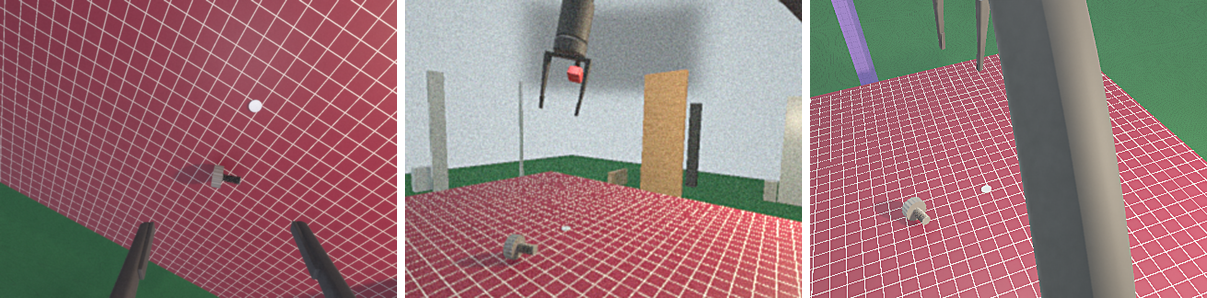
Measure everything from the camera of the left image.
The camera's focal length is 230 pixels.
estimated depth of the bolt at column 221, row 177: 36.4 centimetres
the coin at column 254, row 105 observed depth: 33.2 centimetres
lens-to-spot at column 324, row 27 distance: 27.3 centimetres
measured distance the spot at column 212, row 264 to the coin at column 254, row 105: 38.9 centimetres
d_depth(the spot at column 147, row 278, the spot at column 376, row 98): 144.0 centimetres
